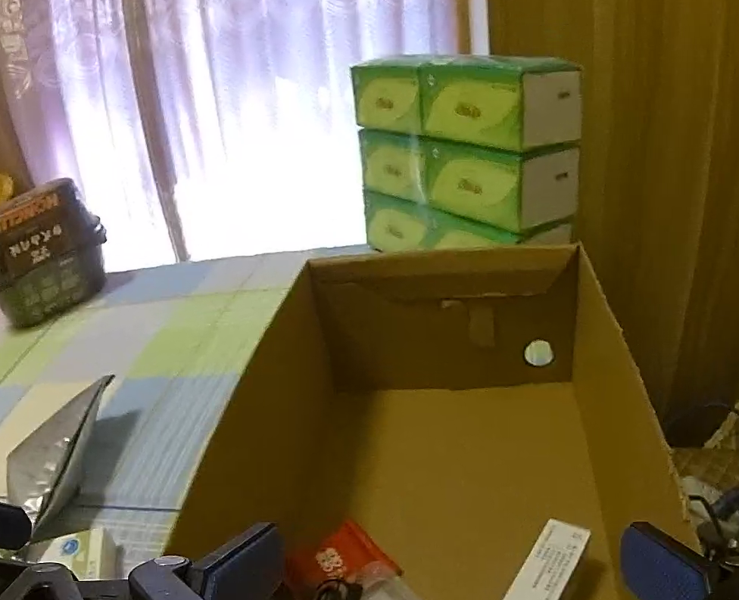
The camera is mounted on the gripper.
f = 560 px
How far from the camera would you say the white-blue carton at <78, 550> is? 34.5 centimetres.
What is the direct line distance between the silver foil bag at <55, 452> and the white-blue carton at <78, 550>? 9.4 centimetres.
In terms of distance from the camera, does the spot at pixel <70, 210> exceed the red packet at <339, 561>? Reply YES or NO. YES.
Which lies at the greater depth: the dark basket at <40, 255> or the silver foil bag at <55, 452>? The dark basket.
